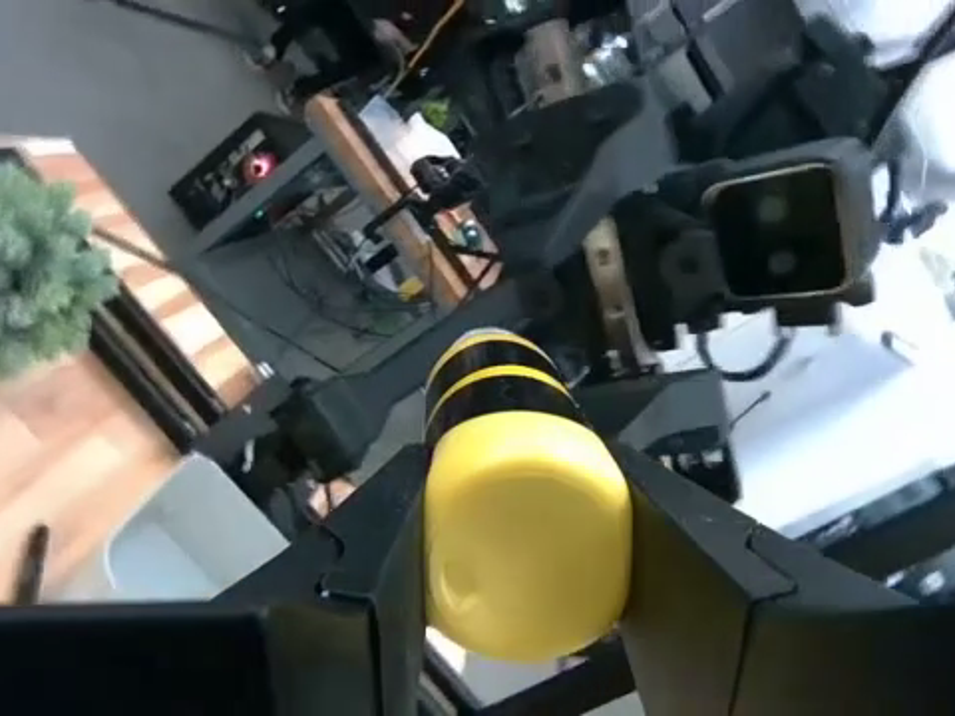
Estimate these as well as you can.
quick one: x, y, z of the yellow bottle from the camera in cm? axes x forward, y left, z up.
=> (8.6, -0.9, -1.9)
